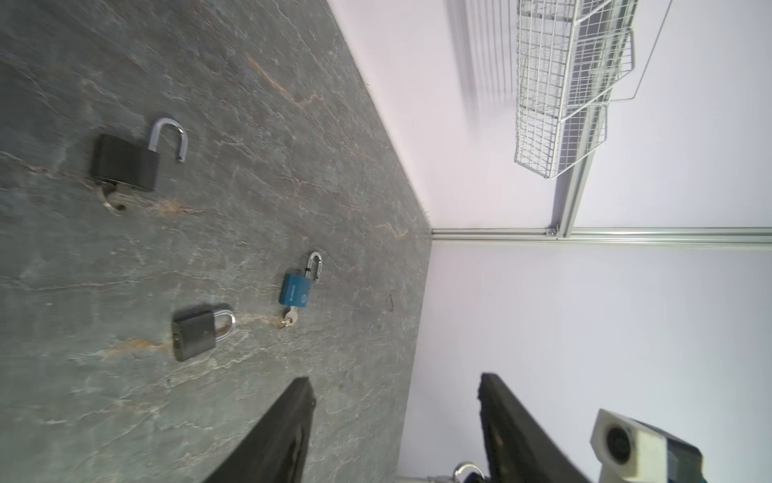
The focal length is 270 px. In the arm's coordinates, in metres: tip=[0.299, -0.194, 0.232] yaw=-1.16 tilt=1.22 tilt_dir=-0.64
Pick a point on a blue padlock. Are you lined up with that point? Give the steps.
Blue padlock: at (296, 288)
Where the gripper would land if lowered vertically: (82, 324)
Error right in the image: about 0.175 m
Error up in the image: about -0.001 m
Image right, in the arm's axes = (cos(yaw), sin(yaw)) = (cos(-1.16), sin(-1.16)) = (0.399, -0.917)
Image up, in the arm's axes = (-sin(yaw), cos(yaw)) = (0.917, 0.399)
Move = error right * image right + error up * image up = 0.175 * (0.399, -0.917) + (-0.001) * (0.917, 0.399) = (0.069, -0.161) m
Target = tip + move = (0.299, -0.194) + (0.069, -0.161) = (0.368, -0.355) m
Length of the move = sqrt(0.069^2 + (-0.161)^2) = 0.175 m
Lined up (within 0.02 m)? 0.175 >= 0.02, so no
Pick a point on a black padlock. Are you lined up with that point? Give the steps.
Black padlock: at (125, 163)
Where the gripper would land if lowered vertically: (82, 324)
Error right in the image: about 0.015 m
Error up in the image: about 0.102 m
Image right, in the arm's axes = (cos(yaw), sin(yaw)) = (cos(-1.16), sin(-1.16)) = (0.399, -0.917)
Image up, in the arm's axes = (-sin(yaw), cos(yaw)) = (0.917, 0.399)
Move = error right * image right + error up * image up = 0.015 * (0.399, -0.917) + 0.102 * (0.917, 0.399) = (0.100, 0.027) m
Target = tip + move = (0.299, -0.194) + (0.100, 0.027) = (0.399, -0.167) m
Length of the move = sqrt(0.100^2 + 0.027^2) = 0.104 m
Lined up (within 0.02 m)? 0.104 >= 0.02, so no
